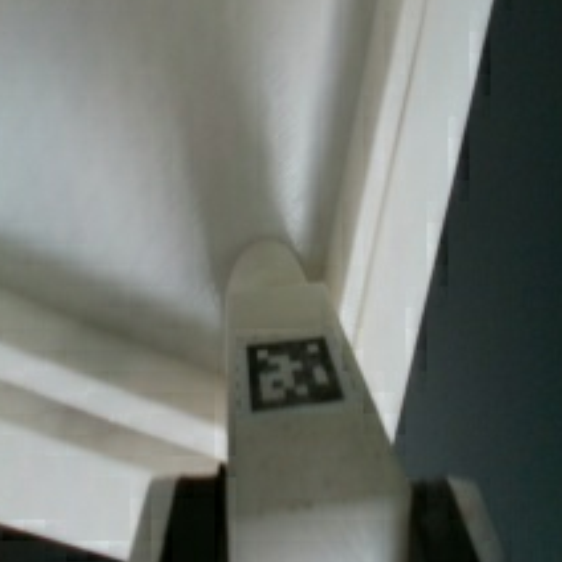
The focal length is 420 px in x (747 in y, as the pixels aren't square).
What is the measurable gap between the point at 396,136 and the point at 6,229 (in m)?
0.13

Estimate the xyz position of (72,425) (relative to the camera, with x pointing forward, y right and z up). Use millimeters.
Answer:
(134, -66, -26)

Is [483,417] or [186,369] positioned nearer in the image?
[186,369]

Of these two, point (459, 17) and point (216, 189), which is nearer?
point (459, 17)

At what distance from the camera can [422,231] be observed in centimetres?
13.9

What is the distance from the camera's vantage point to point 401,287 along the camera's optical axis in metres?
0.14

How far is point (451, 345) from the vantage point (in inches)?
7.01

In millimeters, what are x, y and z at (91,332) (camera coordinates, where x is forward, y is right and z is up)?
(150, -67, -10)

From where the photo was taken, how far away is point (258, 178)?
154 mm

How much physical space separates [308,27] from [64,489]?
0.12m

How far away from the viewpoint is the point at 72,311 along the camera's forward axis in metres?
0.15

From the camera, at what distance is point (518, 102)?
16.4cm

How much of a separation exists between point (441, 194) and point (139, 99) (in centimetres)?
10.4

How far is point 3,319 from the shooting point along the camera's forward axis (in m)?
0.14

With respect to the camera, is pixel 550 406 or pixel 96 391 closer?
pixel 96 391

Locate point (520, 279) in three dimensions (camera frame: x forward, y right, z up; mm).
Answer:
(177, 101, 0)

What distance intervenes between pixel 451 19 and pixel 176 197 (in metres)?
0.10

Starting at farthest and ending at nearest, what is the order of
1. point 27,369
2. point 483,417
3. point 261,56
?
point 483,417, point 261,56, point 27,369

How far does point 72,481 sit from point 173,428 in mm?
33

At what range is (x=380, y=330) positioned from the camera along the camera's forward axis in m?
0.14

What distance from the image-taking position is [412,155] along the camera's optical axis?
0.441ft

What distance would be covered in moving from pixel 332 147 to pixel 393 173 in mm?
28

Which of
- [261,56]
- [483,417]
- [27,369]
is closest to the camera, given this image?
[27,369]
